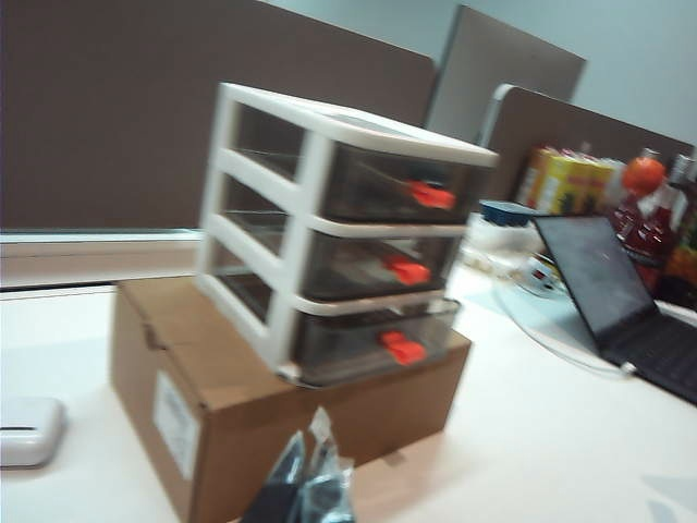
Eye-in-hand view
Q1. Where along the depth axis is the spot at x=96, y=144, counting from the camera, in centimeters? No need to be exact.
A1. about 61 centimeters

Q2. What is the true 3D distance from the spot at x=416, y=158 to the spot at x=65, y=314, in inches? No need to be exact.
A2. about 15 inches

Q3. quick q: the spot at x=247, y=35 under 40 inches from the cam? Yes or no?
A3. yes

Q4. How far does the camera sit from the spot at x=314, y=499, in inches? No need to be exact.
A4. about 3 inches

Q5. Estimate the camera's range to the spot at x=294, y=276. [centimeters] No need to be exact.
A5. about 29 centimeters

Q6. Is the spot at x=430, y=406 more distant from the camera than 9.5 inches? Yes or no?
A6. yes

